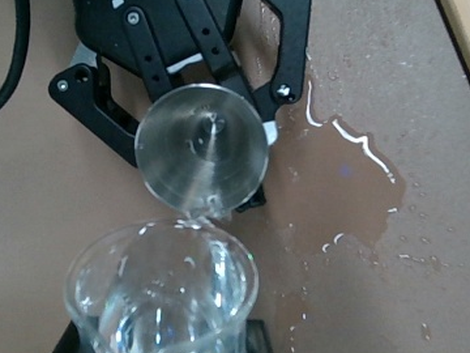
the metal jigger_width (centimeters):
5
the metal jigger depth value (centimeters):
18
